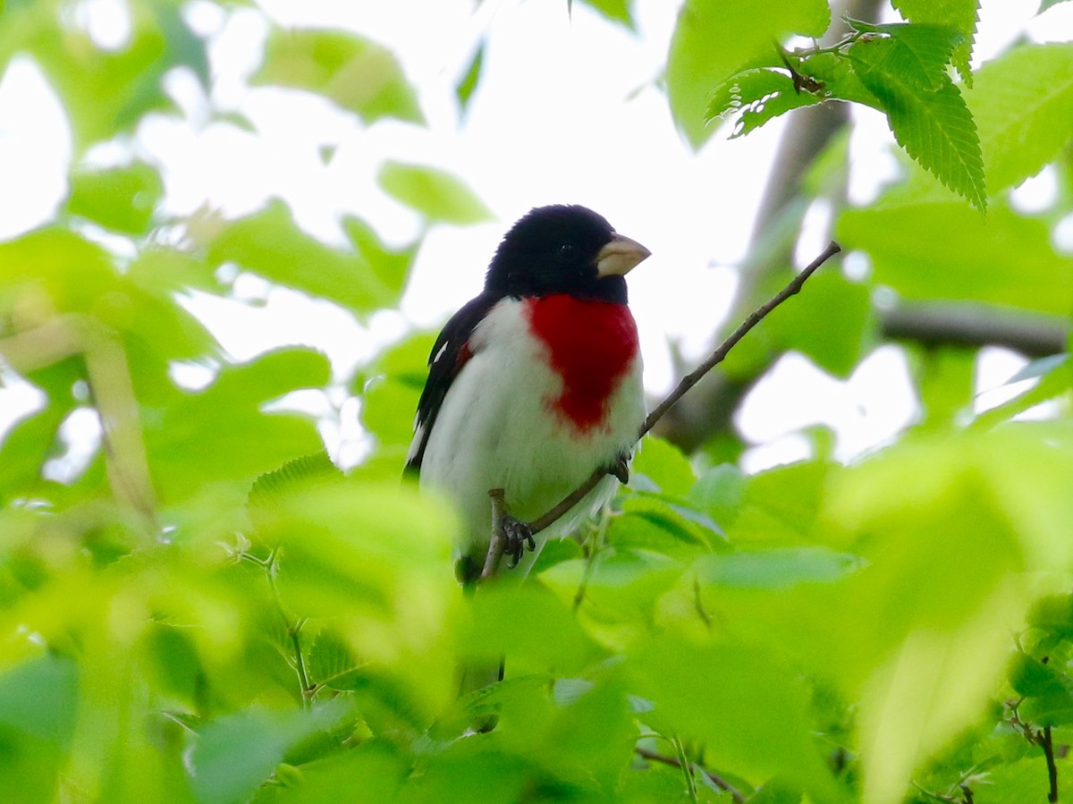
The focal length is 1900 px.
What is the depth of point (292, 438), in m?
0.53
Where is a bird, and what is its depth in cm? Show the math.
Position in the image: (532, 385)
Endpoints: (471, 584), (587, 210)
Size in pixels = √((587 - 471)² + (584 - 210)²) = 392 px
True size ≈ 15.1 cm
Distance from the camera = focal length · true size / size in pixels = 1900 · 15.1 / 392 = 73.2 cm
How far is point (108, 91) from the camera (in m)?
0.66
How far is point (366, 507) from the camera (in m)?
0.36
